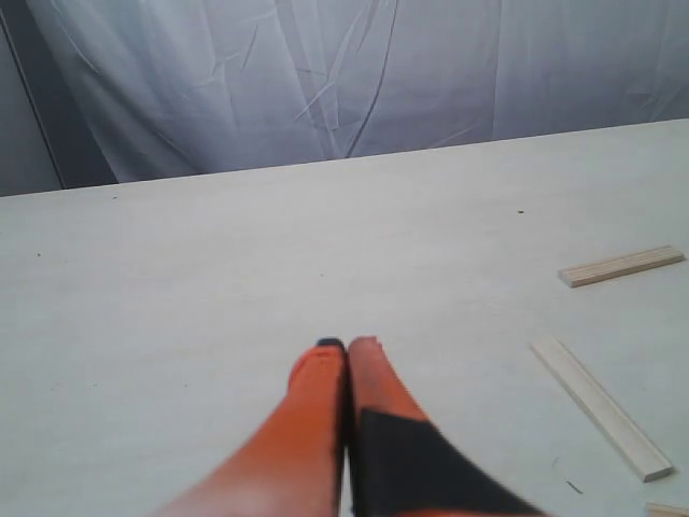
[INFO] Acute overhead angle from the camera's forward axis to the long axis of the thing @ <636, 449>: 13°
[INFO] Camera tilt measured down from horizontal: 33°
